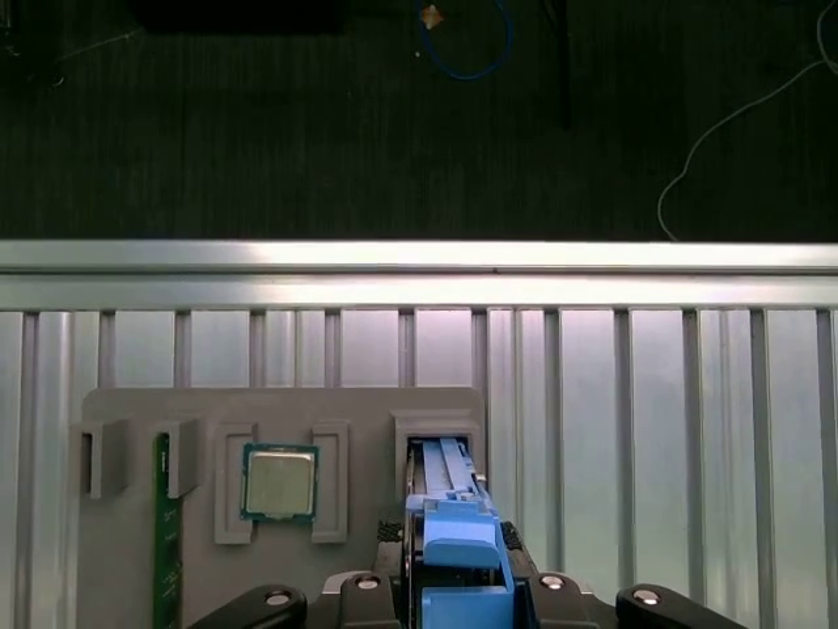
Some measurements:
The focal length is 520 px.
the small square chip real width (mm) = 36
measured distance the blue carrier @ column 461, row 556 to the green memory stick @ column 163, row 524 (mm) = 184
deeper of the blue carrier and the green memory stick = green memory stick
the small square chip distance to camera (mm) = 253
